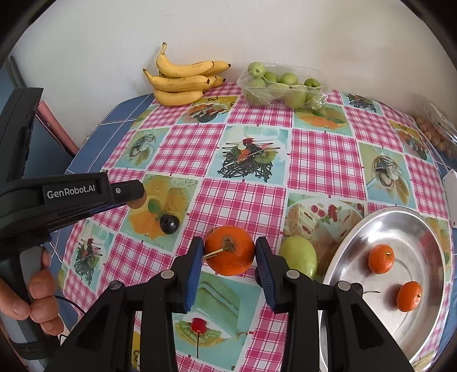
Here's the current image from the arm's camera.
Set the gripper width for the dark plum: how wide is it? approx. 28 mm
